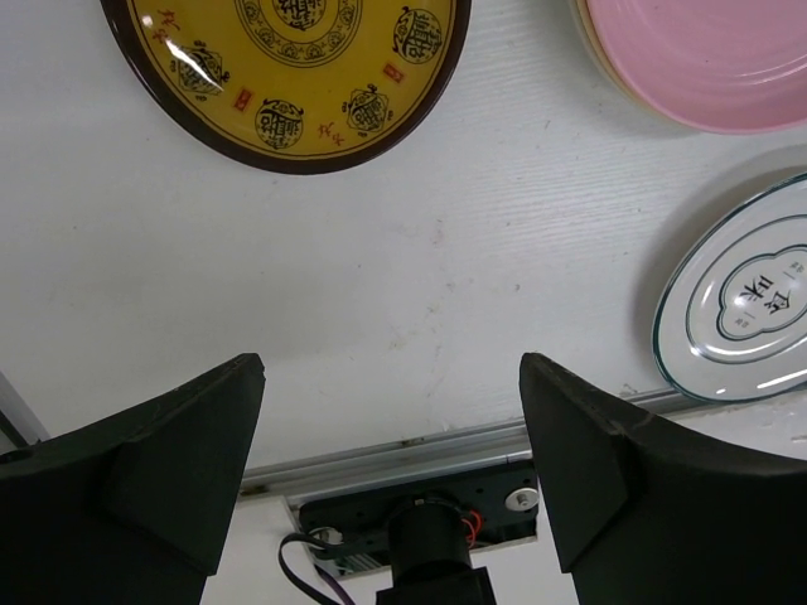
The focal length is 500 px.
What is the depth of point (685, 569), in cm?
6.4
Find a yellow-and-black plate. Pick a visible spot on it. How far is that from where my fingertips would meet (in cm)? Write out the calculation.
Where the fingertips would meet: at (387, 363), depth ≈ 14.9 cm
Yellow-and-black plate: at (298, 87), depth ≈ 23.0 cm
Forward = object depth - fingertip depth = 23.0 - 14.9 = 8.1 cm
Right of the fingertips ≈ -4.5 cm
Down from the fingertips ≈ -12.0 cm
Total distance = √(forward² + right² + down²) = √(8.1² + (-4.5)² + (-12.0)²) = 15.2 cm
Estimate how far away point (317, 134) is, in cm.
23.8
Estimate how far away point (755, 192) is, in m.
0.297
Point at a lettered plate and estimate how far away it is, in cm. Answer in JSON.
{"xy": [729, 330], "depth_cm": 35.4}
